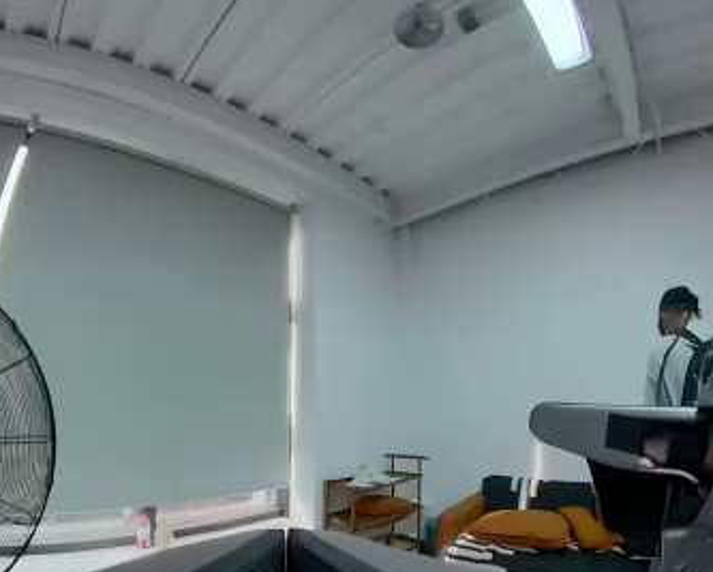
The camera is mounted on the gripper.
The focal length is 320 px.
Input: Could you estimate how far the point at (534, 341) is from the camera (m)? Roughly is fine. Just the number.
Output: 2.5
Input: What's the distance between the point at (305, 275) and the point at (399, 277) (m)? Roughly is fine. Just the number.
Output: 1.2
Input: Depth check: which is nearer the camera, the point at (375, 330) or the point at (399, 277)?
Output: point at (375, 330)
